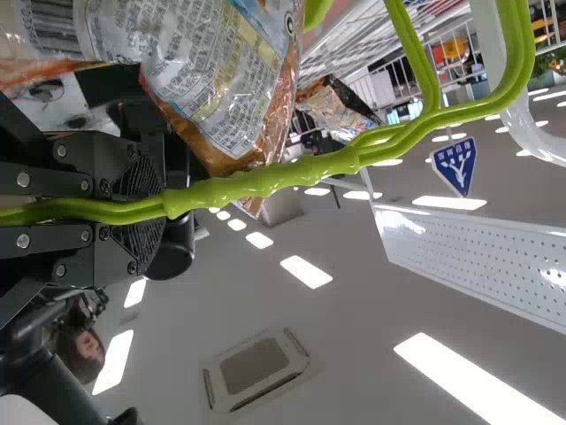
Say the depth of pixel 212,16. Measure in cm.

Somewhere near 13.3 cm.

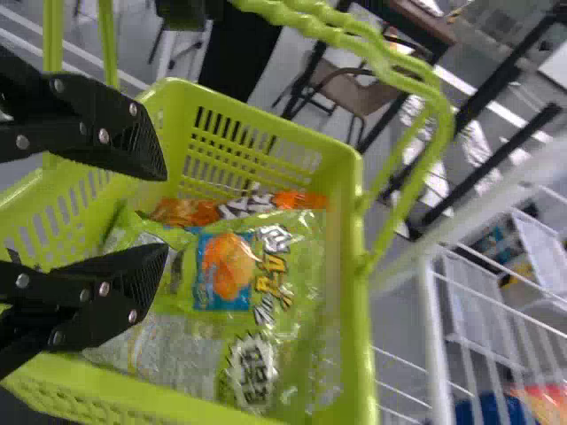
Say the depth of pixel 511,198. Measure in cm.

Somewhere near 23.6 cm.

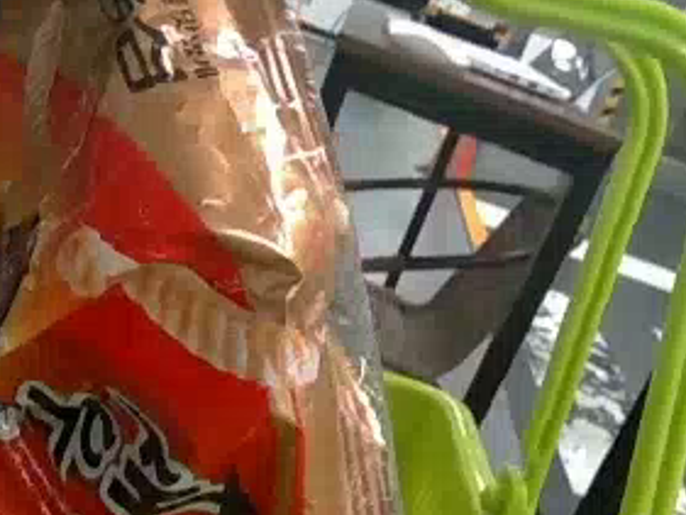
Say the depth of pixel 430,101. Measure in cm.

Somewhere near 110.2 cm.

